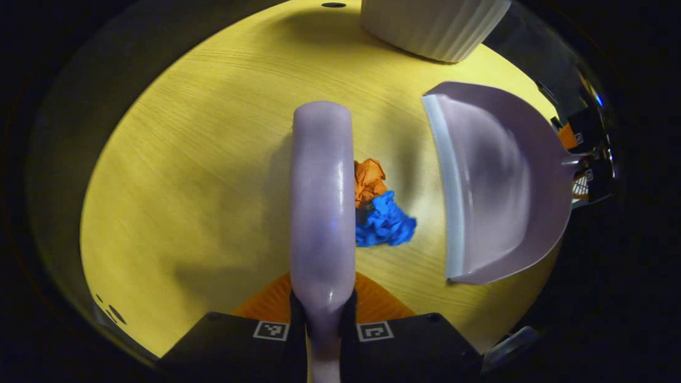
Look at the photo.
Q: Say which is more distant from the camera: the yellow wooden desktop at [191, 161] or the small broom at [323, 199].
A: The yellow wooden desktop.
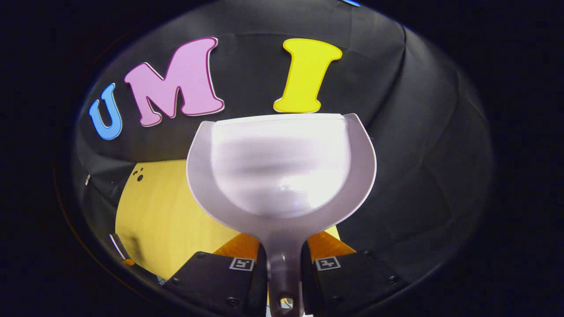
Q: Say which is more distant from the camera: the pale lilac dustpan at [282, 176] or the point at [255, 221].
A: The pale lilac dustpan at [282, 176].
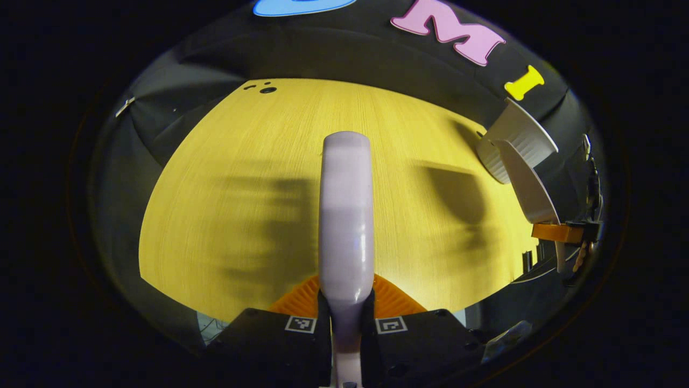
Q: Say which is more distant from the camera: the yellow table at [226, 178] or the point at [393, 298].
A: The yellow table at [226, 178].
